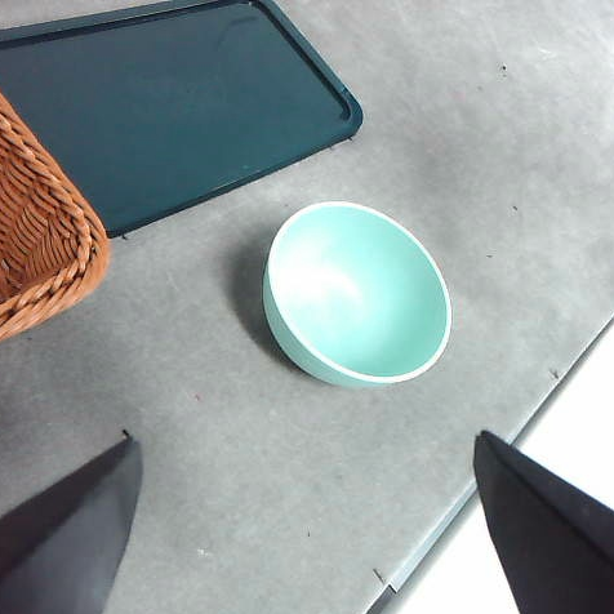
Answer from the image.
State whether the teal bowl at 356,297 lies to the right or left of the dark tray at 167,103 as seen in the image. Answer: right
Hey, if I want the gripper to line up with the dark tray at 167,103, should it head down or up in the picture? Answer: up
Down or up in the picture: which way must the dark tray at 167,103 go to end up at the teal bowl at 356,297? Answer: down
